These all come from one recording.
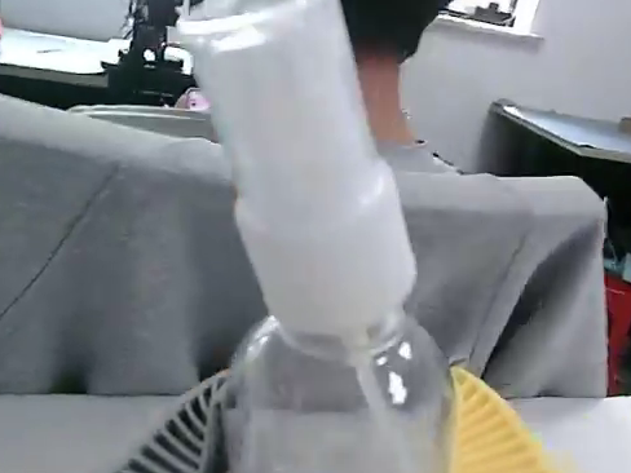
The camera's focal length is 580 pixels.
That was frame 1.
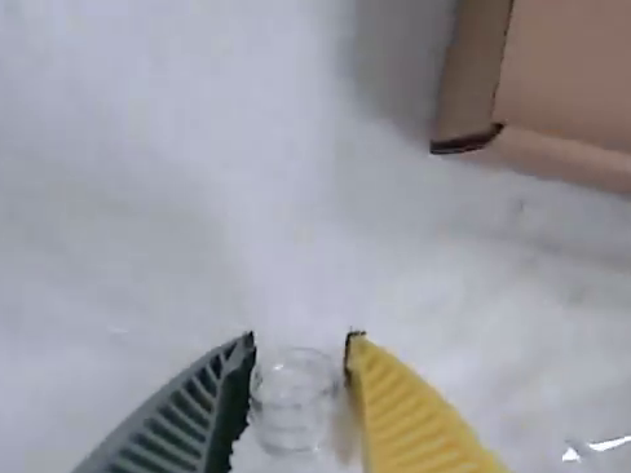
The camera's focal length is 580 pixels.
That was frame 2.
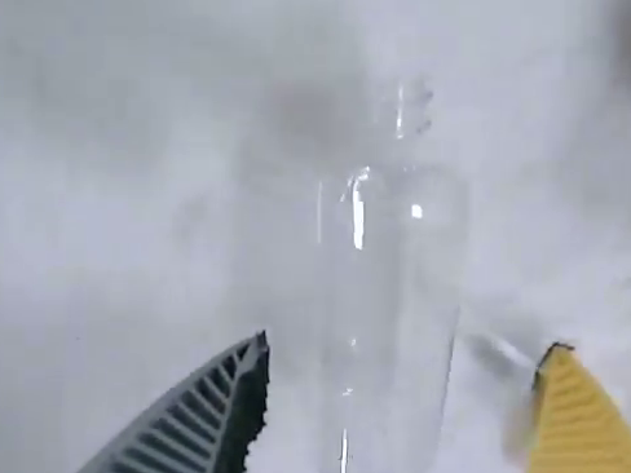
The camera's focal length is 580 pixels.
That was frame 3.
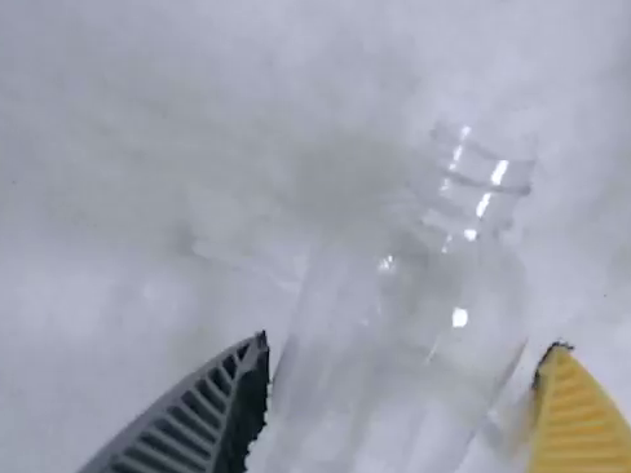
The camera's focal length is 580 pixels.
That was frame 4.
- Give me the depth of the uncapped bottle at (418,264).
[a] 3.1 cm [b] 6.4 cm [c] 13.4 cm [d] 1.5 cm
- [c] 13.4 cm
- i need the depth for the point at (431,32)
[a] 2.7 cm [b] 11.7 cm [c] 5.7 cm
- [b] 11.7 cm
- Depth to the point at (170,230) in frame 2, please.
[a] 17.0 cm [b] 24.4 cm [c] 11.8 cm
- [a] 17.0 cm
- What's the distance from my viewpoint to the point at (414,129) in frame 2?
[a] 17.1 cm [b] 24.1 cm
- [a] 17.1 cm
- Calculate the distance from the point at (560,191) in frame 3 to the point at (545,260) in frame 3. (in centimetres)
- 2.2 cm
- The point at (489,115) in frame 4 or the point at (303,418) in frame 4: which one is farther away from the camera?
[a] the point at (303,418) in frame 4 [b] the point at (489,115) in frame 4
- [a] the point at (303,418) in frame 4
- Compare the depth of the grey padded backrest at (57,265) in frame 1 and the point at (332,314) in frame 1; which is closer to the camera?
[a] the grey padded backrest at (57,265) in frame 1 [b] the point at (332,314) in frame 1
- [b] the point at (332,314) in frame 1
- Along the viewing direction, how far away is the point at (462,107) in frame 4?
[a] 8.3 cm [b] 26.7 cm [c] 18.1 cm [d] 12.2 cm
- [d] 12.2 cm
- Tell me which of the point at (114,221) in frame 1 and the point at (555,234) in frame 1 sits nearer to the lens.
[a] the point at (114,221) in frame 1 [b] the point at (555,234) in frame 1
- [a] the point at (114,221) in frame 1
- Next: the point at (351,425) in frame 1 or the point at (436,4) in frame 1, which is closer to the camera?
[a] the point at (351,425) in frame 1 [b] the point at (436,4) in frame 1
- [a] the point at (351,425) in frame 1
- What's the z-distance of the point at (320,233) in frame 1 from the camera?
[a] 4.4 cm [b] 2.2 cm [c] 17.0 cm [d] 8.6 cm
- [d] 8.6 cm
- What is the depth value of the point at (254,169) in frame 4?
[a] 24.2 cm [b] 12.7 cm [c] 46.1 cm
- [b] 12.7 cm
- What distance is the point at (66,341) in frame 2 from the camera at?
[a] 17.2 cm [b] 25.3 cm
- [a] 17.2 cm
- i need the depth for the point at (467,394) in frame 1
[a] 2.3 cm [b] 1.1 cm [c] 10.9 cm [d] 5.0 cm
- [c] 10.9 cm
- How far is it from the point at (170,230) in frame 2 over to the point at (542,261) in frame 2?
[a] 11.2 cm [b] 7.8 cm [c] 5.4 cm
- [a] 11.2 cm
